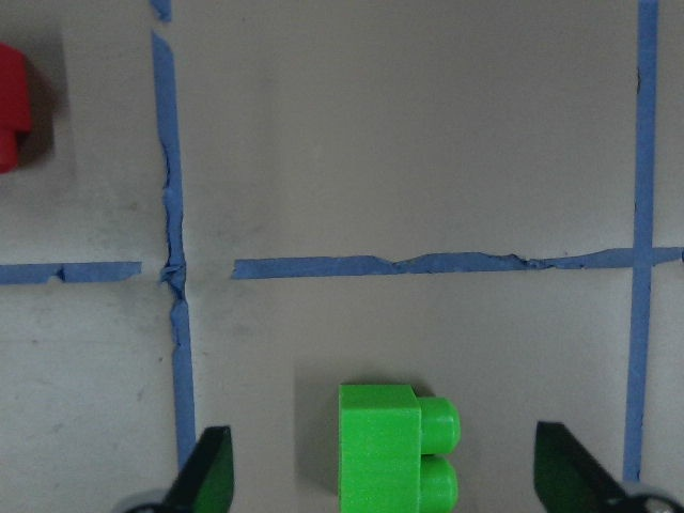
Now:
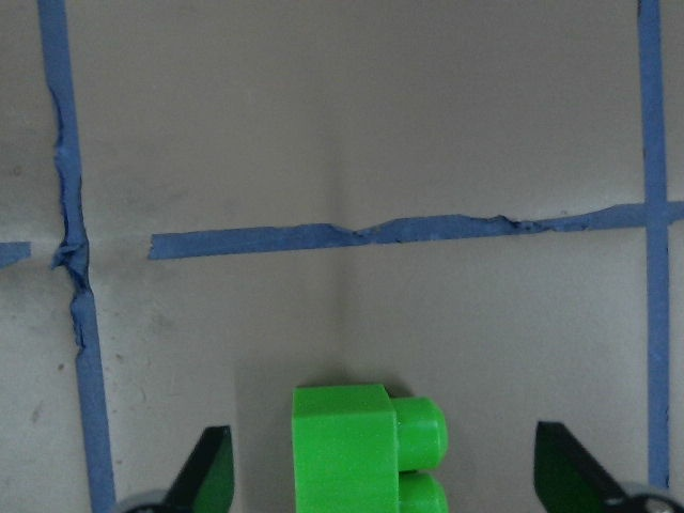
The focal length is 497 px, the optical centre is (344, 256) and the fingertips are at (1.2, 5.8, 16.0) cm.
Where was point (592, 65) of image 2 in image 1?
[595, 133]
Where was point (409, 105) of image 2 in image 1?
[441, 164]
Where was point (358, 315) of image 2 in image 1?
[394, 329]
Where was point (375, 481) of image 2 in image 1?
[402, 461]
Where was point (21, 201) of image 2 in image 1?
[136, 230]
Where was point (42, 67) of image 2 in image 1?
[155, 125]
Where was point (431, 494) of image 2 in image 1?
[445, 473]
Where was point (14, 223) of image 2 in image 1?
[129, 247]
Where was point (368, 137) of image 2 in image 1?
[407, 188]
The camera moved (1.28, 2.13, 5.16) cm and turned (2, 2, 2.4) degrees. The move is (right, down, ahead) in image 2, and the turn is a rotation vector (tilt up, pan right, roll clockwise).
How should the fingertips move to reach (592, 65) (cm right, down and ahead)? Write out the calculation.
Same point in image 1: (595, 133)
Lens distortion: small
Without the rotation = (595, 133) rotated by (-2, -2, -2.4) degrees = (567, 143)
Parallax in y = 143 - 65 = 78 px
Pixels from centre = 143 - 256 = -113 px
Depth = (focal length * move down - pixels from centre * move ahead) / parallax = (497 * 2.13 - (-113) * 5.16) / 78 = (1058.61 - (-583.08)) / 78 = 1641.69 / 78 = 21.0 cm
Right of the camera = (x - centre x) * depth / focal length = (592 - 344) * 21.0 / 497 = 10.5 cm
Down from the camera = (y - centre y) * depth / focal length = (65 - 256) * 21.0 / 497 = -8.1 cm
From the fingertips = (right, down, depth) - fingertips = (10.5, -8.1, 21.0) - (1.2, 5.8, 16.0) = (9.3, -13.9, 5.0) cm
Would closing now pinch that exact spot? no
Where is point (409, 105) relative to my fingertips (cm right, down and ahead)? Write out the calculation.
Same point in image 1: (441, 164)
Lens distortion: small
Without the rotation = (441, 164) rotated by (-2, -2, -2.4) degrees = (419, 179)
Parallax in y = 179 - 105 = 74 px
Pixels from centre = 179 - 256 = -77 px
Depth = (focal length * move down - pixels from centre * move ahead) / parallax = (497 * 2.13 - (-77) * 5.16) / 74 = (1058.61 - (-397.32)) / 74 = 1455.93 / 74 = 19.7 cm
Right of the camera = (x - centre x) * depth / focal length = (409 - 344) * 19.7 / 497 = 2.6 cm
Down from the camera = (y - centre y) * depth / focal length = (105 - 256) * 19.7 / 497 = -6.0 cm
From the fingertips = (right, down, depth) - fingertips = (2.6, -6.0, 19.7) - (1.2, 5.8, 16.0) = (1.4, -11.8, 3.7) cm
Would closing now pinch that exact spot? no
